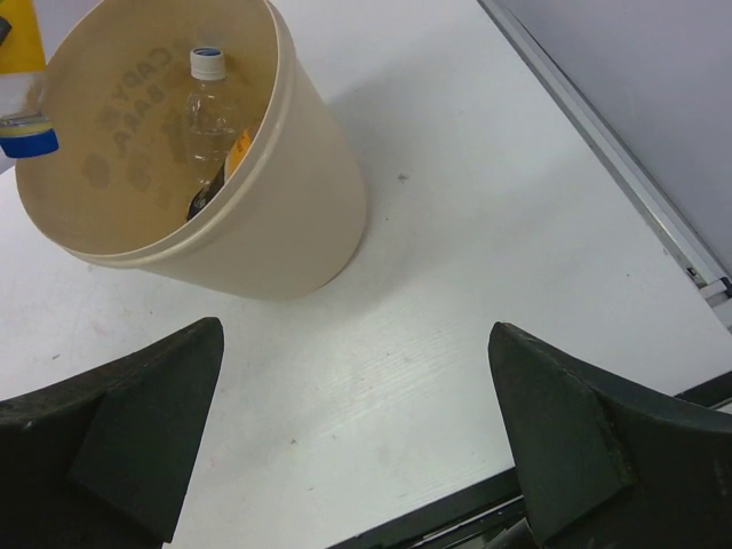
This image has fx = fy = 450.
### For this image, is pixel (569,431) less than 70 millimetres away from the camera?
Nope.

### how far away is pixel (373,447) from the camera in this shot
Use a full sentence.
Along the camera's viewing axis, pixel (373,447) is 45.0 centimetres out.

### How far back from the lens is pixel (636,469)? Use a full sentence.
From where the picture was taken, pixel (636,469) is about 7.0 centimetres away.

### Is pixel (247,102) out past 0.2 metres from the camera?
Yep.

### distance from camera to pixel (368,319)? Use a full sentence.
Measured from the camera, pixel (368,319) is 48.1 centimetres away.

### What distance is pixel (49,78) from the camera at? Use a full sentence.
The range from the camera to pixel (49,78) is 36.2 centimetres.

